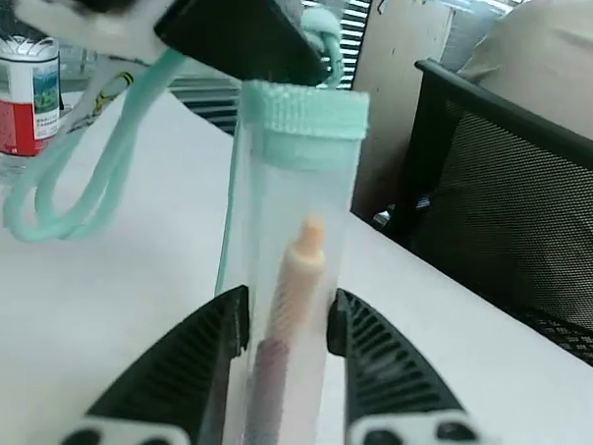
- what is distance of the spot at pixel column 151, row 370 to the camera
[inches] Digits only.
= 3.7
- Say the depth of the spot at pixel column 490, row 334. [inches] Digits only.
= 17.8
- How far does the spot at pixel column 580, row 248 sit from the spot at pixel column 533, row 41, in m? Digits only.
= 0.280
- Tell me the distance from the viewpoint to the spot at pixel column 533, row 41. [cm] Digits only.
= 59.3
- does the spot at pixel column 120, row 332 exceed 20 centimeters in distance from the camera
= Yes.
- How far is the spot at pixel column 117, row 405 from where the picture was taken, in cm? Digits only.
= 8.2
